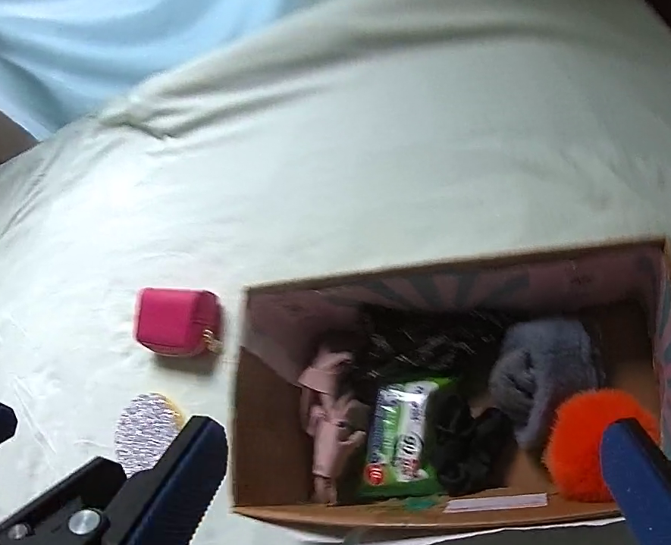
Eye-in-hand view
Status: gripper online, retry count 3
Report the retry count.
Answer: The retry count is 3.
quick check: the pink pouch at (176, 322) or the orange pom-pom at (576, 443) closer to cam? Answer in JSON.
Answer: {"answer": "orange pom-pom"}
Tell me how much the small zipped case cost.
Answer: Can't tell from the photo.
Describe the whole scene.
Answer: An open cardboard box sits on a pale cloth and holds several items, including a green and white packet, a fluffy orange ball, and pink, black and grey fabric items. To the left of the box are a small pink zipped case and a silvery oval object. Parts of a gripper show at the lower edge of the view.
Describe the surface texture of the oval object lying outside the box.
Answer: It has a silvery, sparkly, glitter-like surface.
